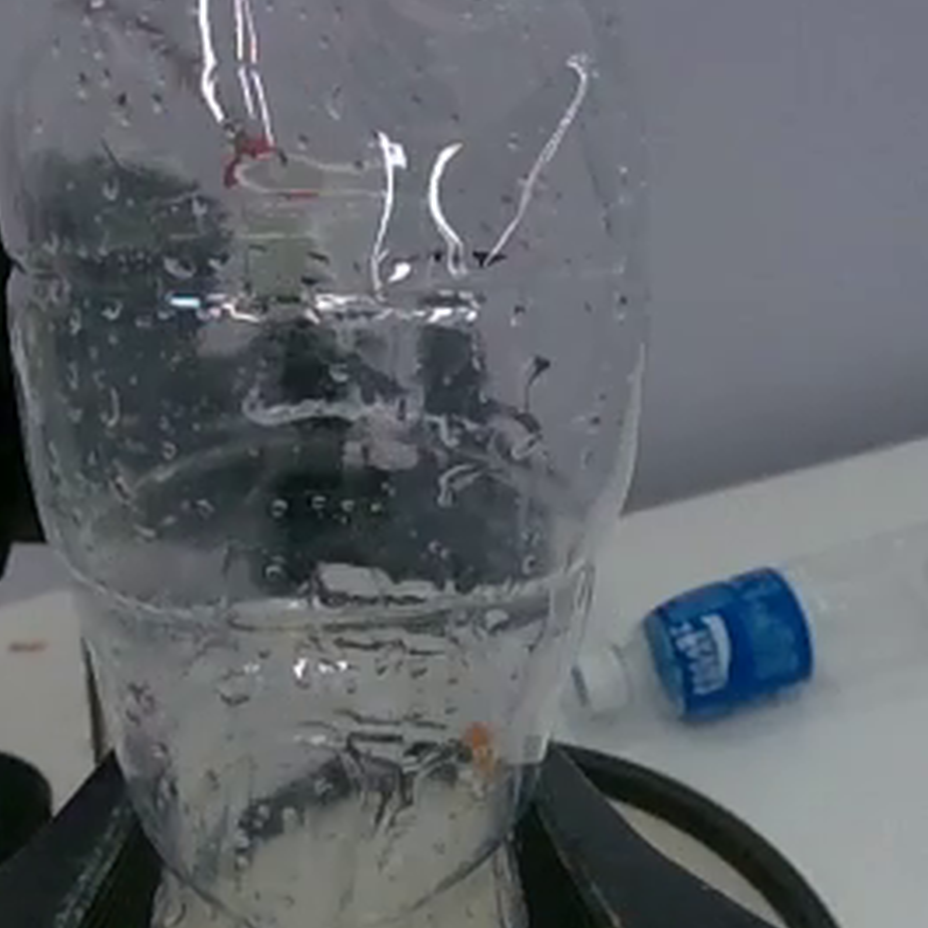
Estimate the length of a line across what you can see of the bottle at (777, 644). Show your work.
Real size ≈ 5.9 cm
Endpoints: (759, 574), (789, 689)
Size in the image = sqrt((789 - 759)^2 + (689 - 574)^2) = 119 px
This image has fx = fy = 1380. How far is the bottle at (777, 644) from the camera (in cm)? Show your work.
Distance = focal length * real size / size in the image = 1380 * 5.9 / 119 = 68.4 cm
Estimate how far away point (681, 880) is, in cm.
9.7
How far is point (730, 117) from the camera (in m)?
0.745
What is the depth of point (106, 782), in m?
0.126
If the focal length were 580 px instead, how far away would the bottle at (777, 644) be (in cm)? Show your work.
Distance = focal length * real size / size in the image = 580 * 5.9 / 119 = 28.8 cm
